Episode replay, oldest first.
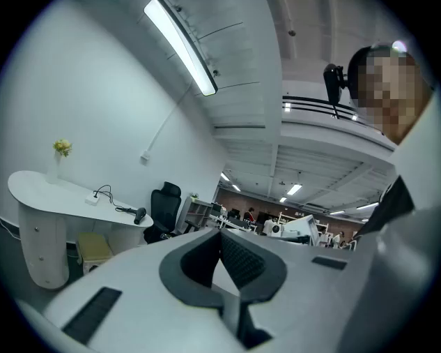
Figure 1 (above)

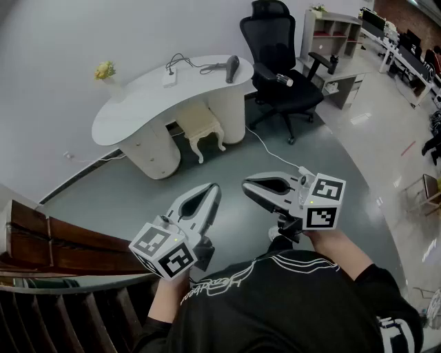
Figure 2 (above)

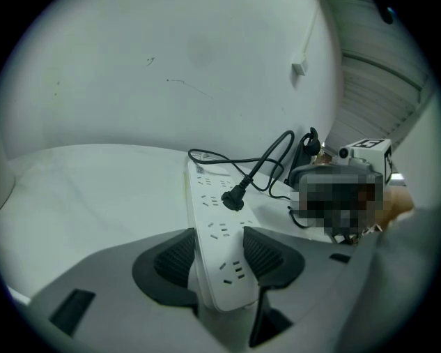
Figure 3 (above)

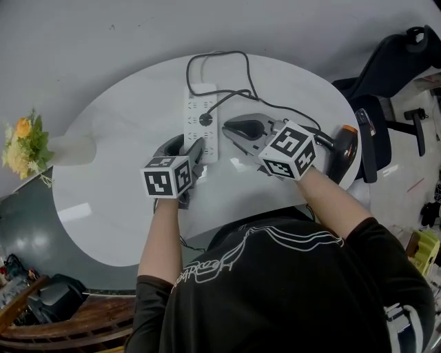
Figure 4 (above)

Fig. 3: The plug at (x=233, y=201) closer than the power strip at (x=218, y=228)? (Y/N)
N.
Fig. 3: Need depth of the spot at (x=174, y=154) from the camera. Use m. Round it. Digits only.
0.3
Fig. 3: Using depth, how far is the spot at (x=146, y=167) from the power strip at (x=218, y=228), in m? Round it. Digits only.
0.2
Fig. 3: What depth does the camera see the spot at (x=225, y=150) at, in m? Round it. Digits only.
0.4
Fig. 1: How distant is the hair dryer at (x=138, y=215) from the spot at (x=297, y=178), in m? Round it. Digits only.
3.7
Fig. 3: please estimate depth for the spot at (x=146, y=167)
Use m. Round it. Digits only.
0.2
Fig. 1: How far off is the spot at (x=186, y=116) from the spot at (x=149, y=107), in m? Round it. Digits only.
0.6
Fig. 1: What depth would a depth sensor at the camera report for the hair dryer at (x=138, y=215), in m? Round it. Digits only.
0.7
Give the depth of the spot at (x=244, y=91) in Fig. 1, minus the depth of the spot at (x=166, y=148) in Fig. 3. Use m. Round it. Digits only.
0.9
